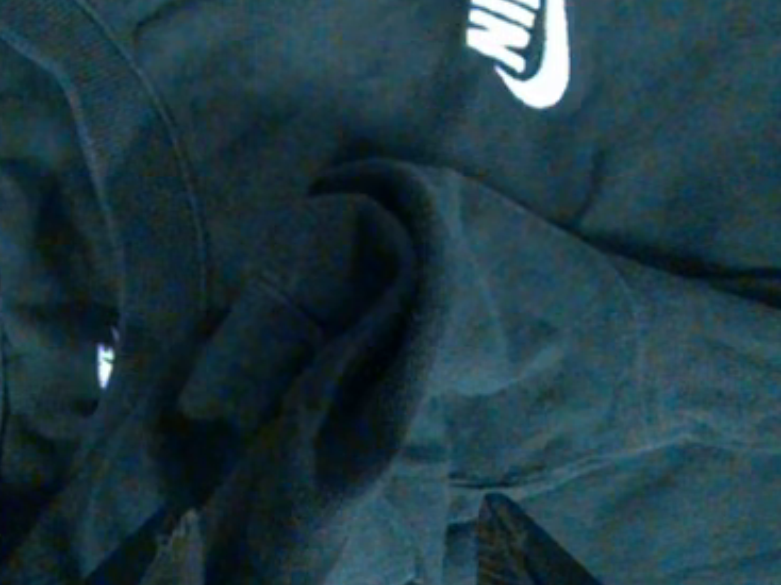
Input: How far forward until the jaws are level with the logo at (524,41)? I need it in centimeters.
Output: 8.7
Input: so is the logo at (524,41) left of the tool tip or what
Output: No
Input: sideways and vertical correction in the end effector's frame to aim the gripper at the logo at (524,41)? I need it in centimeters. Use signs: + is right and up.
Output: [3.9, 5.5]
